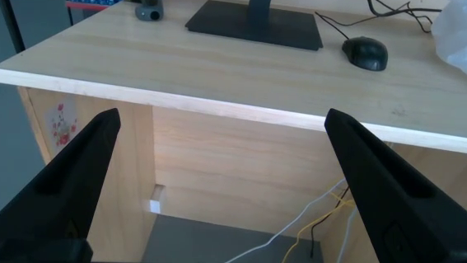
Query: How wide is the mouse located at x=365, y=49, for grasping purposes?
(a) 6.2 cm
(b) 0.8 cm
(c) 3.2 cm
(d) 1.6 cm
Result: (a) 6.2 cm
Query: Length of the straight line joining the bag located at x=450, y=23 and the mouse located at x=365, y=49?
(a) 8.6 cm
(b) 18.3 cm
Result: (b) 18.3 cm
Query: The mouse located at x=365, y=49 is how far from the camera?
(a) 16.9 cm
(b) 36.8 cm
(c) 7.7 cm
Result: (b) 36.8 cm
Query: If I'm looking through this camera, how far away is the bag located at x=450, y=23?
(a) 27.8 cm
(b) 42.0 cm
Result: (b) 42.0 cm
